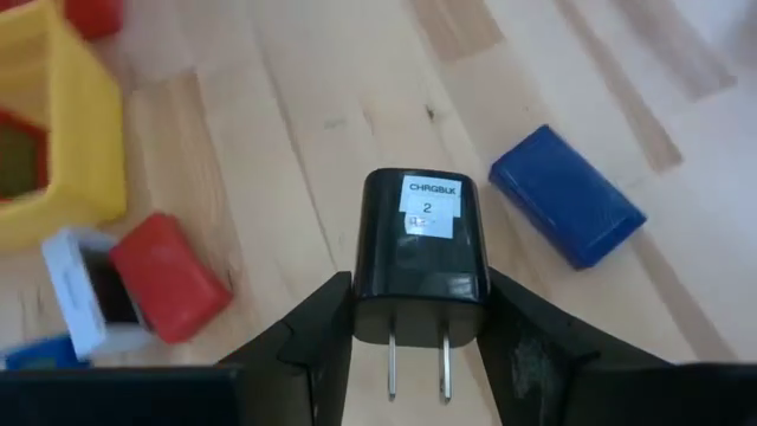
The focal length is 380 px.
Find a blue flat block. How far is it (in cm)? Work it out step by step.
Location: (568, 194)
Edge pixels: (517, 146), (614, 247)
Size in the image = sqrt((614 - 517)^2 + (247 - 146)^2) = 140 px
Real size ≈ 6.1 cm
Depth = focal length * real size / size in the image = 380 * 6.1 / 140 = 16.6 cm
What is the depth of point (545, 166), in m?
0.17
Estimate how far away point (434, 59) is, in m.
0.22
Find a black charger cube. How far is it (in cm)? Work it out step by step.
Location: (422, 231)
Edge pixels: (421, 169), (421, 347)
Size in the image = 347 - 169 = 178 px
Real size ≈ 4.7 cm
Depth = focal length * real size / size in the image = 380 * 4.7 / 178 = 10.0 cm
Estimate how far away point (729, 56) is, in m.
0.19
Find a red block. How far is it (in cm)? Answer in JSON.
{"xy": [172, 278], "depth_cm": 18.7}
